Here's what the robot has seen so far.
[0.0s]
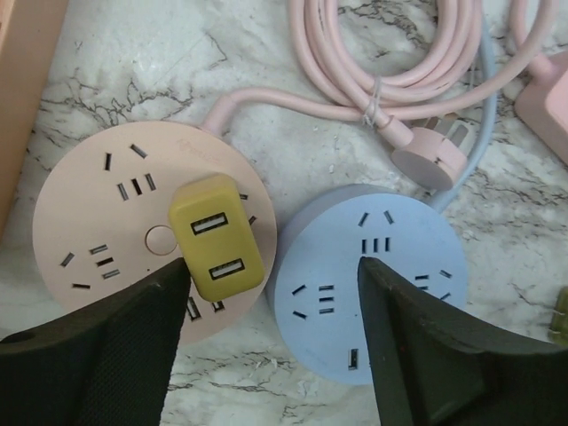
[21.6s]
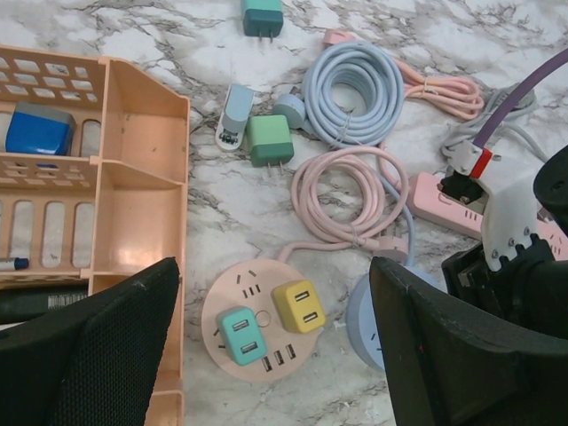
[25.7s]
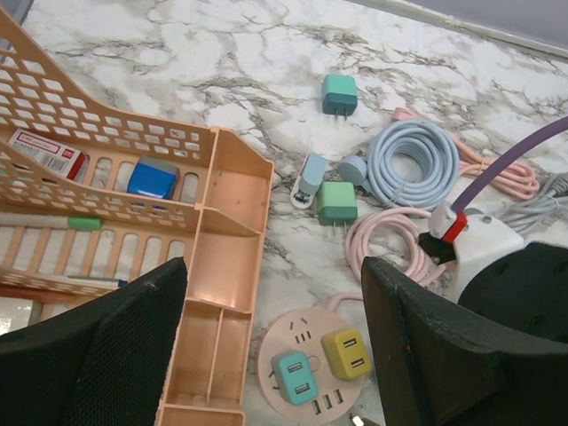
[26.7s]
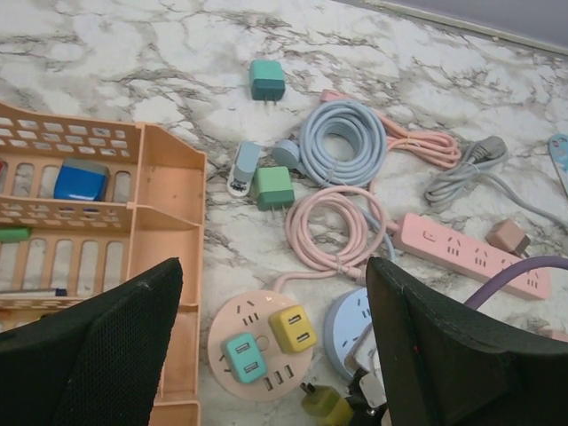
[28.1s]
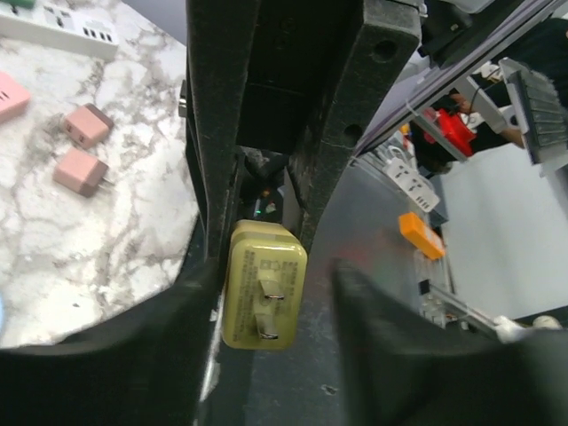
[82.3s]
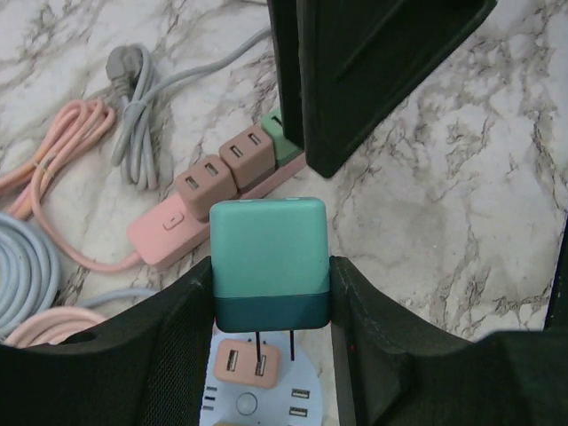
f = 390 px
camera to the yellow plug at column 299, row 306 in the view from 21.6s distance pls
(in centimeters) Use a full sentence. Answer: In camera coordinates, the yellow plug at column 299, row 306 in the view from 21.6s has a depth of 30.5 centimeters.
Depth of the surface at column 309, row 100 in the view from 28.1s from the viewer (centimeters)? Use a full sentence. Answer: Along the camera's viewing axis, the surface at column 309, row 100 in the view from 28.1s is 16.6 centimeters out.
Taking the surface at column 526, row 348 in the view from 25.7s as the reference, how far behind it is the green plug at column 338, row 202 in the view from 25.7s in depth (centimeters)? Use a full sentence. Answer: The green plug at column 338, row 202 in the view from 25.7s sits deeper in the scene than the surface at column 526, row 348 in the view from 25.7s, by 37.4 centimeters.
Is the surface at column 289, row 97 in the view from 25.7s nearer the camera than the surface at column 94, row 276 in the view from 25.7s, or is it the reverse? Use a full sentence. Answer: Between the surface at column 289, row 97 in the view from 25.7s and the surface at column 94, row 276 in the view from 25.7s, the lens is nearest to the surface at column 94, row 276 in the view from 25.7s.
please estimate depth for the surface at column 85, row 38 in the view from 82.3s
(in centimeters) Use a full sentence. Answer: The surface at column 85, row 38 in the view from 82.3s lies at roughly 45.2 centimeters from the camera.
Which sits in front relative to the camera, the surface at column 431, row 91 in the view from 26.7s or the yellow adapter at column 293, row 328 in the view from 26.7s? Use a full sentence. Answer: Comparing the surface at column 431, row 91 in the view from 26.7s with the yellow adapter at column 293, row 328 in the view from 26.7s, the nearer to the camera is the yellow adapter at column 293, row 328 in the view from 26.7s.
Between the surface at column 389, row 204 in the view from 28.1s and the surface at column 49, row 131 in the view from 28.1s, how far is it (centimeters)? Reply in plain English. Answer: Straight-line distance, the surface at column 49, row 131 in the view from 28.1s to the surface at column 389, row 204 in the view from 28.1s: 69.0 centimeters.
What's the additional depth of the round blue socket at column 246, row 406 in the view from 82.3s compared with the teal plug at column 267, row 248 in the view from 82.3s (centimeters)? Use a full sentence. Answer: The depth of the round blue socket at column 246, row 406 in the view from 82.3s exceeds that of the teal plug at column 267, row 248 in the view from 82.3s by 13.8 centimeters.
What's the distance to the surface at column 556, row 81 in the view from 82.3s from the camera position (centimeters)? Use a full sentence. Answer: In camera coordinates, the surface at column 556, row 81 in the view from 82.3s has a depth of 41.9 centimeters.
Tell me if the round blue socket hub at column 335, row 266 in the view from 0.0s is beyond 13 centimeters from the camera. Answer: Yes.
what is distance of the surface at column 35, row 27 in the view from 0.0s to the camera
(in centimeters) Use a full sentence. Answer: The surface at column 35, row 27 in the view from 0.0s sits 15.8 centimeters from the camera.
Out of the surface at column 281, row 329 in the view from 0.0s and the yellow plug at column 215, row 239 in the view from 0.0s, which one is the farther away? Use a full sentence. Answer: Given the surface at column 281, row 329 in the view from 0.0s and the yellow plug at column 215, row 239 in the view from 0.0s, the farther one from the lens is the surface at column 281, row 329 in the view from 0.0s.
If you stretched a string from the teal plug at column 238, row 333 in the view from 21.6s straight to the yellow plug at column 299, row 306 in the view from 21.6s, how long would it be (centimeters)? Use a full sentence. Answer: The teal plug at column 238, row 333 in the view from 21.6s and the yellow plug at column 299, row 306 in the view from 21.6s are 5.2 centimeters apart.
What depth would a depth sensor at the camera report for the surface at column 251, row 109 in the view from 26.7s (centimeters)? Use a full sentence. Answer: From the lens, the surface at column 251, row 109 in the view from 26.7s is about 50.3 centimeters away.
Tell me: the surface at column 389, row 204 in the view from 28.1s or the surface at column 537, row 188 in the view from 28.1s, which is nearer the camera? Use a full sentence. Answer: Of the surface at column 389, row 204 in the view from 28.1s and the surface at column 537, row 188 in the view from 28.1s, the lower depth value goes to the surface at column 389, row 204 in the view from 28.1s.
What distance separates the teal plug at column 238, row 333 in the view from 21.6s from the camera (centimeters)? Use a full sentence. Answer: The depth of the teal plug at column 238, row 333 in the view from 21.6s is 28.9 centimeters.
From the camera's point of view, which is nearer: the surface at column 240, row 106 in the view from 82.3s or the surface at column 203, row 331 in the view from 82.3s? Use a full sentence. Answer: Between the surface at column 203, row 331 in the view from 82.3s and the surface at column 240, row 106 in the view from 82.3s, the nearer to the camera turns out to be the surface at column 203, row 331 in the view from 82.3s.
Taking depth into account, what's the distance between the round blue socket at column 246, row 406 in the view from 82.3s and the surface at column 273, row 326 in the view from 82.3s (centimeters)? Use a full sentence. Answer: The actual distance between the round blue socket at column 246, row 406 in the view from 82.3s and the surface at column 273, row 326 in the view from 82.3s is close to 17.0 centimeters.
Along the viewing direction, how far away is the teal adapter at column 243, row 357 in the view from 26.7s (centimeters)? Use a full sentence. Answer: The z-distance from the camera to the teal adapter at column 243, row 357 in the view from 26.7s is 33.2 centimeters.
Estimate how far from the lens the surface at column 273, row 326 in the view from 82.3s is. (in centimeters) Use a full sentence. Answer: The distance from the camera to the surface at column 273, row 326 in the view from 82.3s comes out to 13.0 centimeters.
